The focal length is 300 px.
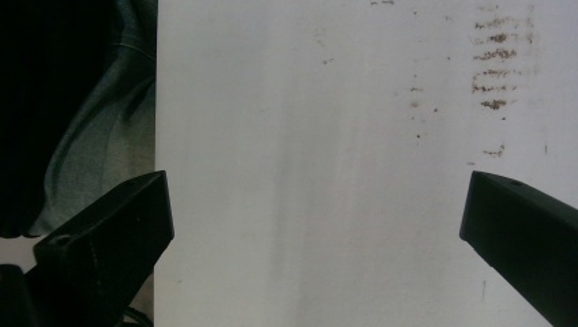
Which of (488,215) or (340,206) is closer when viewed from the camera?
(488,215)

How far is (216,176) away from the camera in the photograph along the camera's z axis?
21.1 cm

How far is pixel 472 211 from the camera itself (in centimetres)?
9.1

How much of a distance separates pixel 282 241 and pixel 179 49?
15.6 cm

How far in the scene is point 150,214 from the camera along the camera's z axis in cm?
8.1

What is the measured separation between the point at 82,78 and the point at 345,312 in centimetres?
31.5

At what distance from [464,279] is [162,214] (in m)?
0.213

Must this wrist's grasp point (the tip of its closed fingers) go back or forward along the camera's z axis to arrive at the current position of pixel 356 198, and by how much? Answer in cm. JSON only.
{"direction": "forward", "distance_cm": 9.6}

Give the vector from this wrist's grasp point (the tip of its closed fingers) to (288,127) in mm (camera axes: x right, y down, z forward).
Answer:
(-9, -34, 96)

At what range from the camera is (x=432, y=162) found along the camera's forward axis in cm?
20.6

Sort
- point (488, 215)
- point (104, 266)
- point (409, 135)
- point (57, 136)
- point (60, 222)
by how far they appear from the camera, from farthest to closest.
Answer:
1. point (60, 222)
2. point (57, 136)
3. point (409, 135)
4. point (488, 215)
5. point (104, 266)

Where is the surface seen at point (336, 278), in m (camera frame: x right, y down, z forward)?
(0.035, 0.082, 0.211)

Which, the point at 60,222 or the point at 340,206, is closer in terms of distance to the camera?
the point at 340,206

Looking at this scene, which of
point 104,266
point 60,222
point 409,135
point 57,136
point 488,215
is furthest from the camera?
point 60,222

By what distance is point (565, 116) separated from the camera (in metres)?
0.202

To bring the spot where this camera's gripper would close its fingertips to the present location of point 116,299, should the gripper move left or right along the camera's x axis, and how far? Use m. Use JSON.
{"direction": "left", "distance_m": 0.048}

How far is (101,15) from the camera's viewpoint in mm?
299

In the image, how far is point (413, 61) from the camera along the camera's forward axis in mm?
204

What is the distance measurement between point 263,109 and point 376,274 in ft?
0.466

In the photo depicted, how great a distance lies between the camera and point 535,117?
20.3 centimetres

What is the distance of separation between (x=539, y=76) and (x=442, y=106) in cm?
6.8

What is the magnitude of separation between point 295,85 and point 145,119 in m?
0.181

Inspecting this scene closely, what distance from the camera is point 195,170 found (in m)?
0.212

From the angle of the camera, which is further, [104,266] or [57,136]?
[57,136]

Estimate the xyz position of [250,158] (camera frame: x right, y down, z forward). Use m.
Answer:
(-0.027, -0.004, 0.210)

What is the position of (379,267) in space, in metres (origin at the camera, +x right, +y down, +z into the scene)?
(0.065, 0.074, 0.210)

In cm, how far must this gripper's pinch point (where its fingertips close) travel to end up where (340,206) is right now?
10.3
